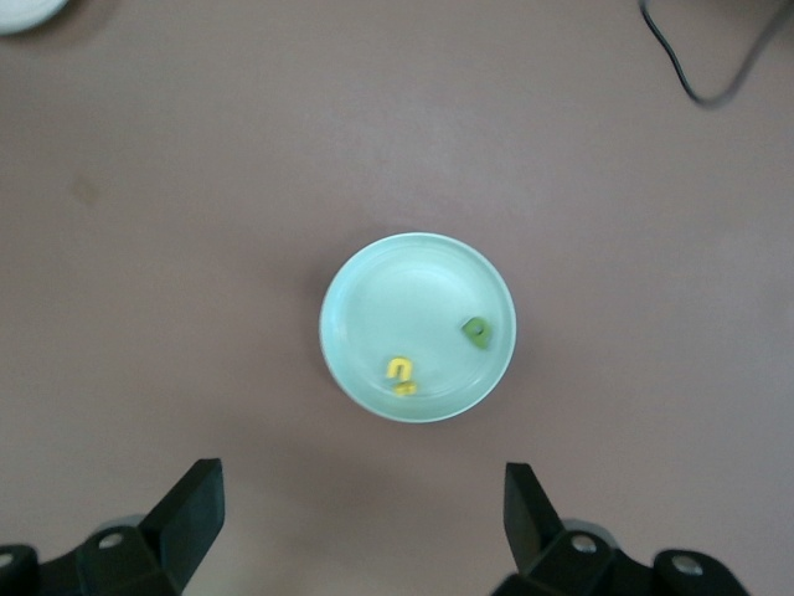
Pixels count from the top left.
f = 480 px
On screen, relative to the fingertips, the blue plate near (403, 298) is higher.
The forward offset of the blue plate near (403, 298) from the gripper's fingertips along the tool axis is 34.3 cm.
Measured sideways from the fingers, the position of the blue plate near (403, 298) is 1.8 cm right.
